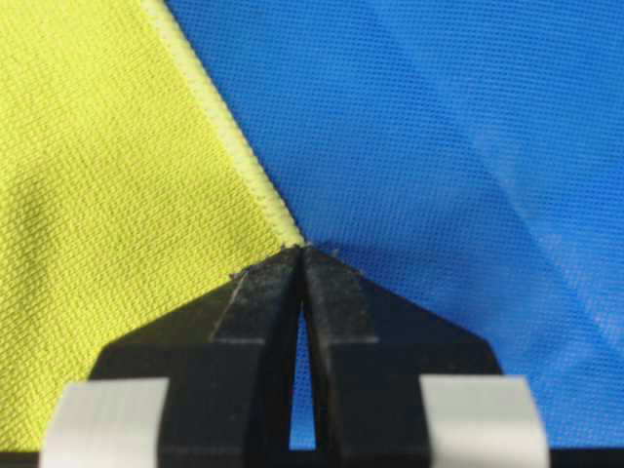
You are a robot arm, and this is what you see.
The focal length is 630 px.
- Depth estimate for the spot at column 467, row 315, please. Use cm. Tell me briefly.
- Somewhere near 17.3 centimetres.
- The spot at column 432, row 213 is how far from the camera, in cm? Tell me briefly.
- Roughly 17.3 centimetres from the viewpoint.
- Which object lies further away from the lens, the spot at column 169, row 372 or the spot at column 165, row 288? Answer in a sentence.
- I think the spot at column 165, row 288.
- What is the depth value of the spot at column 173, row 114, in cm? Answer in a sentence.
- It's about 17.0 centimetres away.
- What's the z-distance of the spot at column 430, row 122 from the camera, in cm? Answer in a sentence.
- The spot at column 430, row 122 sits about 17.4 centimetres away.
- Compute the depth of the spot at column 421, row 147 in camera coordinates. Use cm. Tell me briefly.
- Estimated at 17.4 centimetres.
